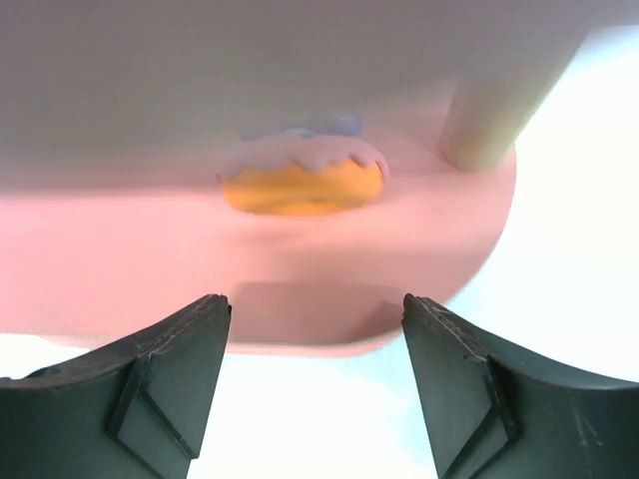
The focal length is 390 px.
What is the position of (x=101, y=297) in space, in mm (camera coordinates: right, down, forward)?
(-91, 25, 163)

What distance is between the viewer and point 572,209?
0.359m

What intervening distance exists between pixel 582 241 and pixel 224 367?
13.27 inches

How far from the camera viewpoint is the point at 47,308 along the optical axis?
0.164 meters

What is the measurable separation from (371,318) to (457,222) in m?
0.053

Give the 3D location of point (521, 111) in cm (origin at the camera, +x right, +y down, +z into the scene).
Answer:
(7.1, -4.4, 13.5)

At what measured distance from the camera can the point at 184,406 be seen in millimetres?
101

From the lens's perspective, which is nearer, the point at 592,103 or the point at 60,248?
the point at 60,248

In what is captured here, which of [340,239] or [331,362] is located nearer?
[340,239]

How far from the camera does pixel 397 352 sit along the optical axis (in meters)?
0.333

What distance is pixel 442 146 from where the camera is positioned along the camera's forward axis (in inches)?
6.71

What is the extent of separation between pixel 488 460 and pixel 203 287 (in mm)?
119

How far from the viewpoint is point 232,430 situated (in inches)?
12.81

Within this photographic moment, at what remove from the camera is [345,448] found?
31.4 cm

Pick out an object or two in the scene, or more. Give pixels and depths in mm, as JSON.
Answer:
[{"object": "light wooden post", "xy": [504, 105], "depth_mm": 133}]

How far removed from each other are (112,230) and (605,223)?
395 millimetres

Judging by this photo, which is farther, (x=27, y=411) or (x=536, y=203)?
(x=536, y=203)

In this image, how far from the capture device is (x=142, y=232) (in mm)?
172
